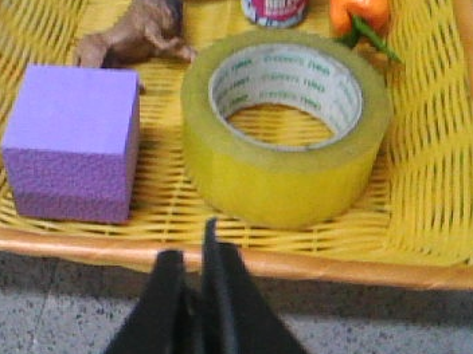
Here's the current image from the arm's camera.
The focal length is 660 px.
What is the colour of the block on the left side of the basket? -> The block is purple.
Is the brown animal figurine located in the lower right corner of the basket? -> No, the brown animal figurine is located towards the upper left of the picture, behind the block.
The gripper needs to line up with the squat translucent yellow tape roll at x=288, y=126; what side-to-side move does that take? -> About 57 mm to the right, I think.
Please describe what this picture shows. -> The picture shows a yellow woven basket containing a roll of yellow tape, a purple block, a brown animal figurine, an orange object with a green stem and part of a pink and white item, with a dark gripper in the foreground above a speckled grey surface.
